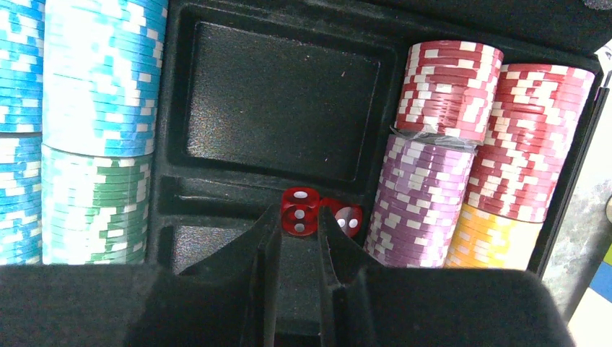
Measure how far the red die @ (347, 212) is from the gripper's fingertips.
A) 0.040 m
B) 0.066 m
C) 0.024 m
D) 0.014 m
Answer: C
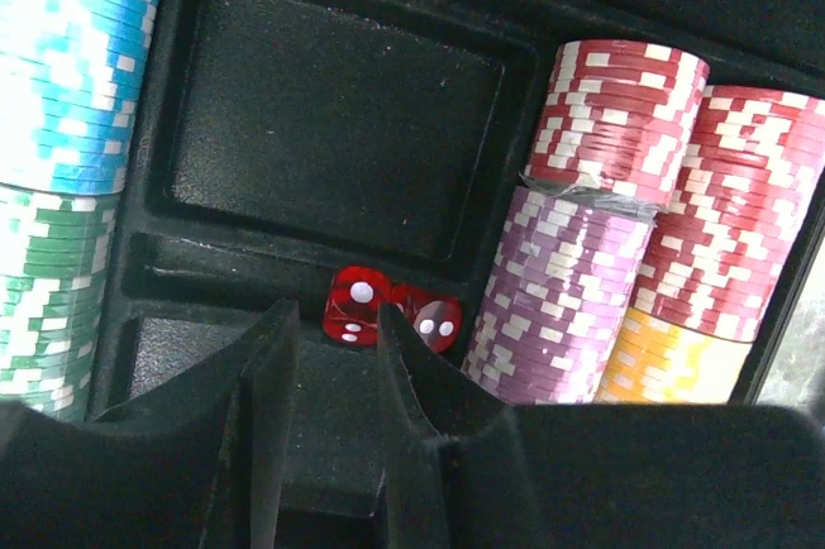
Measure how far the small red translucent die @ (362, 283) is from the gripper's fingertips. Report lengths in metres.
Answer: 0.014 m.
